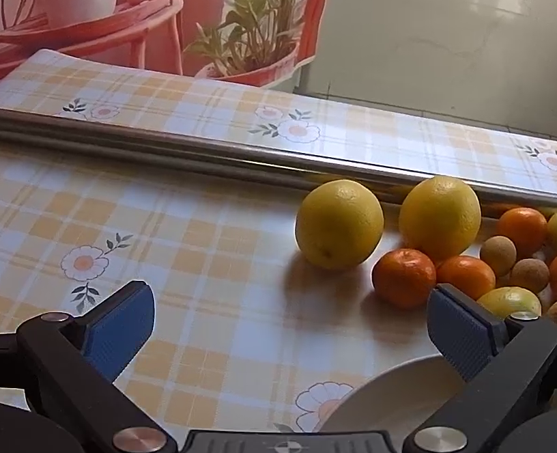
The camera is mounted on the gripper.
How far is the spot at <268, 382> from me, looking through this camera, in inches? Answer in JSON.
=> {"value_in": 10.5}
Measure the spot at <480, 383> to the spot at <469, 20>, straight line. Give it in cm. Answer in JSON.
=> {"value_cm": 146.8}
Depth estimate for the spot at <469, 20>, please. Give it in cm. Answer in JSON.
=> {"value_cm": 130.8}
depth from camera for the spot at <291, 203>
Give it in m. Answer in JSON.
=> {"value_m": 0.379}
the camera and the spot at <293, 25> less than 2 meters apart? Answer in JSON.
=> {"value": true}
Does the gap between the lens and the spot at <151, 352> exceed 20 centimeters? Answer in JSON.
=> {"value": true}
